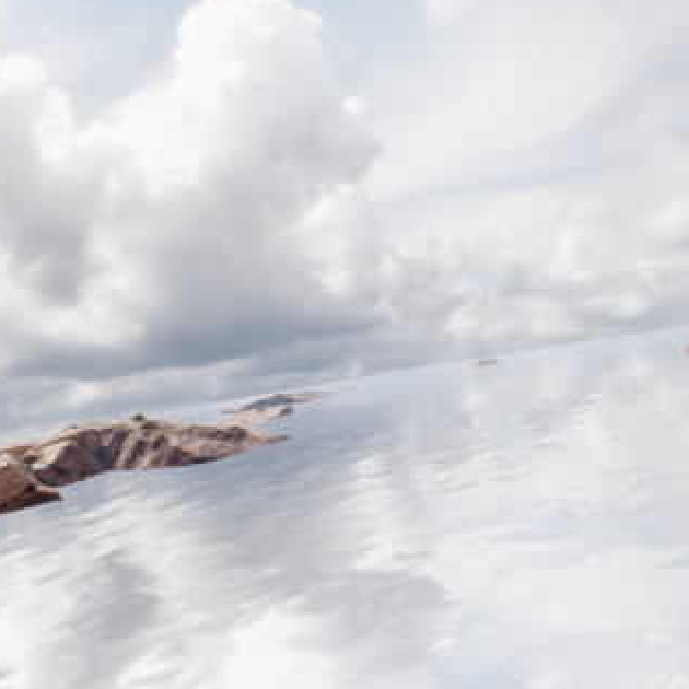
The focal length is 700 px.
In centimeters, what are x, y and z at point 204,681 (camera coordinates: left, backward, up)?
(705, -3419, -1717)

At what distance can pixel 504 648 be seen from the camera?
1261 inches

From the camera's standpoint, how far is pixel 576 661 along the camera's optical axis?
29.6 meters

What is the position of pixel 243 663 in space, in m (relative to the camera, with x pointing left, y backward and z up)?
(5.25, -35.50, -16.90)

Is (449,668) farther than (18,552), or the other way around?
(18,552)

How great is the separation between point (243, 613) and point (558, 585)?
19430 millimetres

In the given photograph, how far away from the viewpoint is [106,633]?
4405 centimetres

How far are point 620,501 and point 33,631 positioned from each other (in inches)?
1749

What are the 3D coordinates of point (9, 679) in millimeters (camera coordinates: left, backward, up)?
(19086, -38910, -19321)

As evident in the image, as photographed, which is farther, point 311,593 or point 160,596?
point 160,596

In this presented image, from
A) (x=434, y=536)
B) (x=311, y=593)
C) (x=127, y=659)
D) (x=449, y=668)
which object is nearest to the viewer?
(x=449, y=668)

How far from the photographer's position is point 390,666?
32275mm

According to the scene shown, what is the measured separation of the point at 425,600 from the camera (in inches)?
1579

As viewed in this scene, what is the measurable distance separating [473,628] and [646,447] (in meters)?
47.6

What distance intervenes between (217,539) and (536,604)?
36.9m

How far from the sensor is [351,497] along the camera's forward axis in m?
74.7

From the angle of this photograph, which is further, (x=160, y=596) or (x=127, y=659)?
(x=160, y=596)

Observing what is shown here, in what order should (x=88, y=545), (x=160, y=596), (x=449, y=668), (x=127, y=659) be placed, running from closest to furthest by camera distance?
(x=449, y=668), (x=127, y=659), (x=160, y=596), (x=88, y=545)

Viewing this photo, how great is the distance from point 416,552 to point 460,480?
25.0m

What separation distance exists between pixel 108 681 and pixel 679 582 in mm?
30959

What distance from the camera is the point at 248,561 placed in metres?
55.8

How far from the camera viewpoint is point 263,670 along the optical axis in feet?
113

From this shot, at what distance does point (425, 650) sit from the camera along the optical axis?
109ft
